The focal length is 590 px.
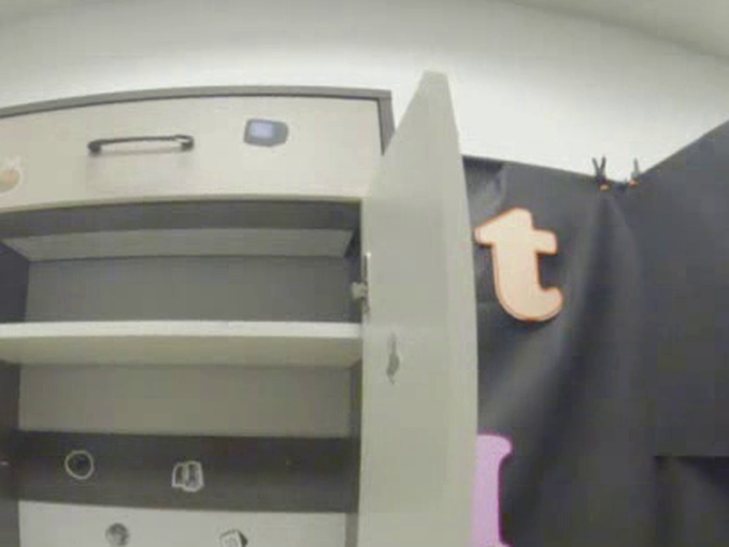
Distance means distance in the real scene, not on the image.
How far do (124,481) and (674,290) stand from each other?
1248 millimetres

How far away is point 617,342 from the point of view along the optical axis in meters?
1.267

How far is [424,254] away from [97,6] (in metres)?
1.960

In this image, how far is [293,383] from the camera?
0.849 meters

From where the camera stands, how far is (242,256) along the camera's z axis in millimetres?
857

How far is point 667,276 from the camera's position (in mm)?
1261

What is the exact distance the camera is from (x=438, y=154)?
35.4 cm

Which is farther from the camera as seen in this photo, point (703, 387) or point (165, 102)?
point (703, 387)

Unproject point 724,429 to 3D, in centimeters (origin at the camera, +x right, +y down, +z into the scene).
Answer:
(75.8, 29.0, 97.9)

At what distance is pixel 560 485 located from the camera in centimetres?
111.5

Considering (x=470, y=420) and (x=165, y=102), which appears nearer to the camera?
(x=470, y=420)

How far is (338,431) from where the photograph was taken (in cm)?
83.9

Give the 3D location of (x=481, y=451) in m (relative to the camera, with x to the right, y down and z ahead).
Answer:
(0.243, 0.386, 1.076)

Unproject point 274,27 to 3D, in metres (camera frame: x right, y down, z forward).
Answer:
(-0.235, -0.913, 1.675)

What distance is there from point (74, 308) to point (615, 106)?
1.693 m

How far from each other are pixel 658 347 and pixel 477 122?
79.1 centimetres

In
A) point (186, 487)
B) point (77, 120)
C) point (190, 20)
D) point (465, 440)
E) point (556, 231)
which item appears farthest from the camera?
point (190, 20)

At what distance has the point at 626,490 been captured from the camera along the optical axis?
1.121m

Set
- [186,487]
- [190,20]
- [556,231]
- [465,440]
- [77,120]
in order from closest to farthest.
[465,440]
[77,120]
[186,487]
[556,231]
[190,20]

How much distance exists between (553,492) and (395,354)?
89.0 centimetres

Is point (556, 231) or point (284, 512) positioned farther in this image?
point (556, 231)

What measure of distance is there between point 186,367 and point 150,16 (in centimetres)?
151.6

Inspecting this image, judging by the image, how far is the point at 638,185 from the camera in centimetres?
141.4
